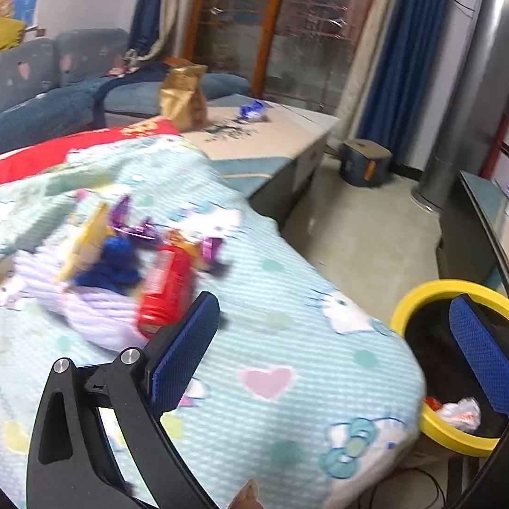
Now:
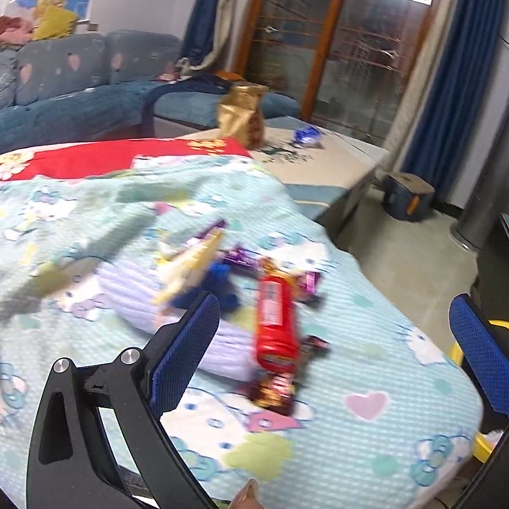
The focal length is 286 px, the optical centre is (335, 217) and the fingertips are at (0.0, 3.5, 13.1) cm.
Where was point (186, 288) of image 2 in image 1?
[83, 264]
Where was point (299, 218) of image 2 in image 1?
[215, 187]
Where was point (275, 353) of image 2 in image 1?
[152, 322]
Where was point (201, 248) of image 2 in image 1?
[90, 223]
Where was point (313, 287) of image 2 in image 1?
[209, 253]
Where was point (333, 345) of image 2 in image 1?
[232, 315]
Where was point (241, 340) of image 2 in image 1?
[130, 312]
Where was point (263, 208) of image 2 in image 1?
[177, 181]
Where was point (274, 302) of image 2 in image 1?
[161, 271]
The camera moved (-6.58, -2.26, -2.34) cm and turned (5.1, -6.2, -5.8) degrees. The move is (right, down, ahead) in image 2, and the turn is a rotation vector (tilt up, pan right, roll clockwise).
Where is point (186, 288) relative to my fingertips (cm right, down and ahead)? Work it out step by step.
In image 1: (83, 264)
Lens distortion: too large to triangulate
Depth by eye ≈ 19.4 cm
Right of the camera ≈ -11.4 cm
Down from the camera ≈ 5.4 cm
Offset = (right, down, depth) − fingertips = (-11.4, 5.4, 19.4) − (0.0, 3.5, 13.1) = (-11.4, 1.9, 6.3) cm
Between the fingers? no
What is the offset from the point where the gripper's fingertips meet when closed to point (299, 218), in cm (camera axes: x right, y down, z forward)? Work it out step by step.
In image 1: (215, 187)
Lens distortion: too large to triangulate
Depth by eye ≈ 39.0 cm
Right of the camera = (x − centre x) × depth ÷ focal length = (299 − 335) × 39.0 ÷ 286 = -4.9 cm
Down from the camera = (y − centre y) × depth ÷ focal length = (218 − 217) × 39.0 ÷ 286 = 0.1 cm
Offset = (right, down, depth) − fingertips = (-4.9, 0.1, 39.0) − (0.0, 3.5, 13.1) = (-4.9, -3.4, 25.9) cm
Between the fingers? no
